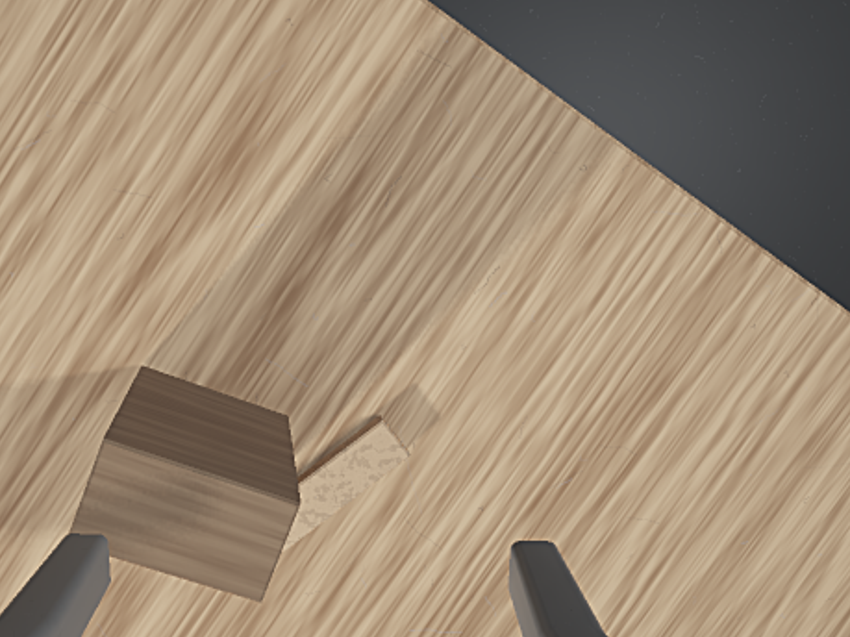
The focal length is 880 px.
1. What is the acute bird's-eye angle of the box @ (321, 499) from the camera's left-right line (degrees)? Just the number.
36
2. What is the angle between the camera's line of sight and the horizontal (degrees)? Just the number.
75
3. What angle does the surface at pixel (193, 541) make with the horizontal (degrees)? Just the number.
0
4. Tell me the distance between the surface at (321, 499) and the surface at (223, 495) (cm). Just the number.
8.5
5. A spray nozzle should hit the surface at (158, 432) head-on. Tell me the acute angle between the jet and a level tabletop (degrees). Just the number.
0
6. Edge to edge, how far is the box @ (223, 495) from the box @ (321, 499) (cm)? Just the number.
0.4
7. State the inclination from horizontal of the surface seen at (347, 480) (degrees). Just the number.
0
